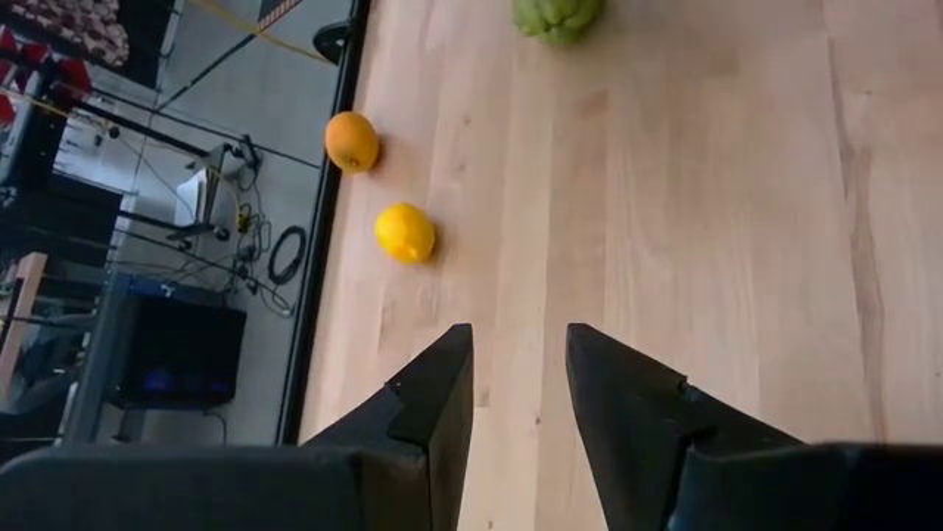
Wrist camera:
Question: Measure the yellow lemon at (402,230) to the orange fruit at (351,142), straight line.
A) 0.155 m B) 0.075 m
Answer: A

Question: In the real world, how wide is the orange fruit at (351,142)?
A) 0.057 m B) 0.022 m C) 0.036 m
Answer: A

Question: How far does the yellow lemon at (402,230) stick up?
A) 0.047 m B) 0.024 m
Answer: A

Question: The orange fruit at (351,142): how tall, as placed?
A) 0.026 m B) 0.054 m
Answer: B

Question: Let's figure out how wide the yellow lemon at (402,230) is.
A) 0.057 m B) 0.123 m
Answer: A

